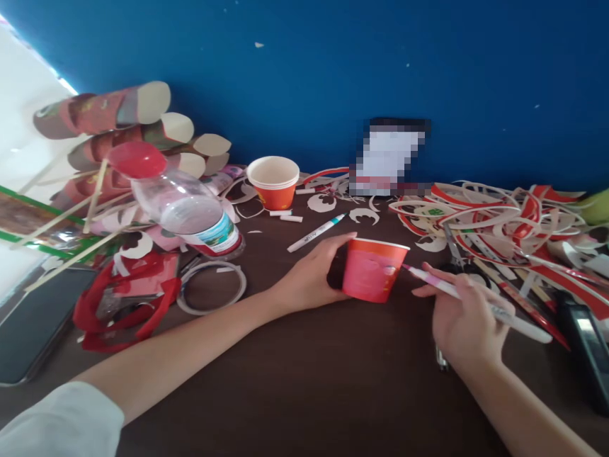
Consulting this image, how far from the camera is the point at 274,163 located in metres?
0.322

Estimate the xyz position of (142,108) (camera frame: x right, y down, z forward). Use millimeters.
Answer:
(-179, -177, 232)

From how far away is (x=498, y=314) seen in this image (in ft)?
0.704

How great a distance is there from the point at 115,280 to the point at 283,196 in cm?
27.8

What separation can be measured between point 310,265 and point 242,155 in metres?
0.282

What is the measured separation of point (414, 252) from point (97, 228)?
1.522 ft

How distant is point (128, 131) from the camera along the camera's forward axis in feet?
0.981

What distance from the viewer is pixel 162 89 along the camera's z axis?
0.832ft

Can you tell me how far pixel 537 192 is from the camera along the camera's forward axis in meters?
0.340

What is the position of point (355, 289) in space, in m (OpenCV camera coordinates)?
(0.057, 0.092, 0.266)

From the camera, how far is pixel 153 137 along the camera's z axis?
0.852 feet

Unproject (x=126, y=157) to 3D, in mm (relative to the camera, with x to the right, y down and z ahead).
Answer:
(-117, -62, 140)

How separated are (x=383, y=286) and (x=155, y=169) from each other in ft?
0.851

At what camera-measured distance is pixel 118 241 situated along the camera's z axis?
1.107 ft

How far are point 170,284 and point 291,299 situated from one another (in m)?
0.143

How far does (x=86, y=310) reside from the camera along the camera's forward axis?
0.265 meters

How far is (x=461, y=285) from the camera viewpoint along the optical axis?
0.730 ft
